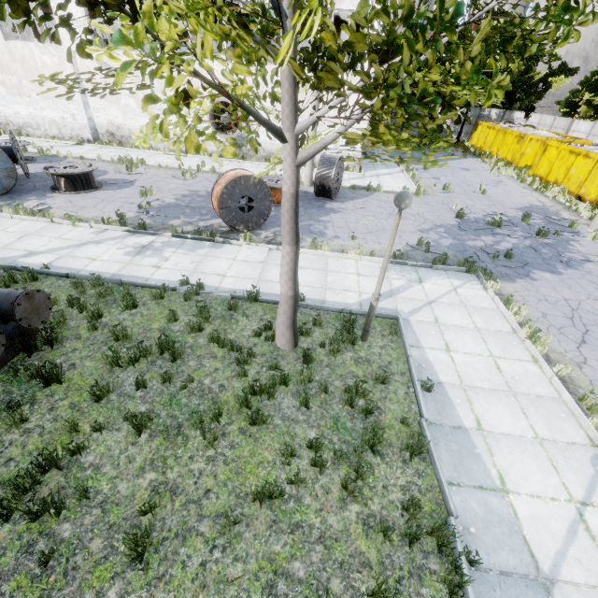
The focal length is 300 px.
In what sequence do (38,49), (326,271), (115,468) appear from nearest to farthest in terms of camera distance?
(115,468)
(326,271)
(38,49)

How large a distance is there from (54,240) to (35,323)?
559 centimetres

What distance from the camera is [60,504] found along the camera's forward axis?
392 centimetres

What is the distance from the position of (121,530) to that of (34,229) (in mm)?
10839

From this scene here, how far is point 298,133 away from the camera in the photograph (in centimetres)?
421

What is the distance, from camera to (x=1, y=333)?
5.07 m

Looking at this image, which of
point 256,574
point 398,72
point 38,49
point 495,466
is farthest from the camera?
point 38,49

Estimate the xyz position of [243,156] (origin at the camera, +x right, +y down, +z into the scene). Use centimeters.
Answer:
(-376, -963, 2020)

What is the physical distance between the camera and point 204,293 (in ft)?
26.5

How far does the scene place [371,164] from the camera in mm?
22828

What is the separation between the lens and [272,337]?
6.73 meters

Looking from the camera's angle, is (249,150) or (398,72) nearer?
(398,72)

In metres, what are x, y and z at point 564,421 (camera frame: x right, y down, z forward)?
(5.06, 2.34, 5.69)

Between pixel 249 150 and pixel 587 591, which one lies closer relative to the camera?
pixel 587 591

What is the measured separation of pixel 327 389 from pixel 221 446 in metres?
2.09

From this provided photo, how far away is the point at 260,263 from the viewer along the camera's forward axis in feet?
31.6

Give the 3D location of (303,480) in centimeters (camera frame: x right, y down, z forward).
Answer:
(6, 266, 437)

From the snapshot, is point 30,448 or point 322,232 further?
point 322,232

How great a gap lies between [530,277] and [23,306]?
45.4 ft

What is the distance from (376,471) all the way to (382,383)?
1745 mm

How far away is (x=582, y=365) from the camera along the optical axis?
6.95 m

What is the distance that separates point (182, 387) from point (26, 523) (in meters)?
2.50

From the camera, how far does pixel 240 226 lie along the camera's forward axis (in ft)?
36.8
